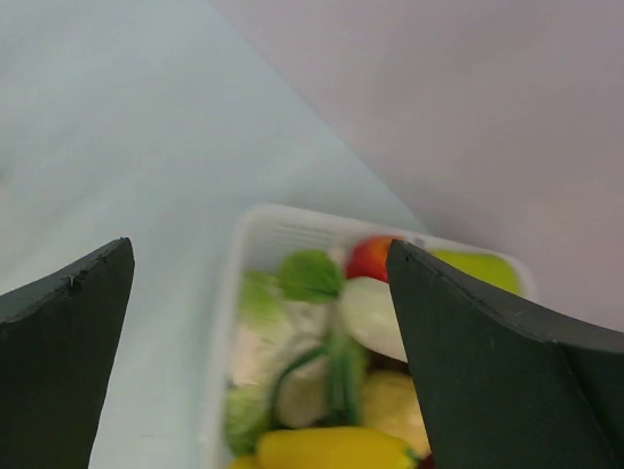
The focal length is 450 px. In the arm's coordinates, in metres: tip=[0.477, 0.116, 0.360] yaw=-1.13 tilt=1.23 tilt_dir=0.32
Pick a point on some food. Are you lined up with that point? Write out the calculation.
Food: at (340, 446)
Where the gripper would land if lowered vertically: (152, 311)
Error right in the image ≈ 0.109 m
Error up in the image ≈ -0.097 m
Image right, in the arm's axes = (cos(yaw), sin(yaw)) = (cos(-1.13), sin(-1.13)) = (0.427, -0.904)
Image up, in the arm's axes = (-sin(yaw), cos(yaw)) = (0.904, 0.427)
Move = error right × image right + error up × image up = 0.109 × (0.427, -0.904) + (-0.097) × (0.904, 0.427) = (-0.041, -0.140) m
New position = tip + move = (0.477, 0.116) + (-0.041, -0.140) = (0.436, -0.024) m
Length of the move = √((-0.041)² + (-0.140)²) = 0.146 m
Lined up (within 0.02 m)? 0.146 ≥ 0.02, so no
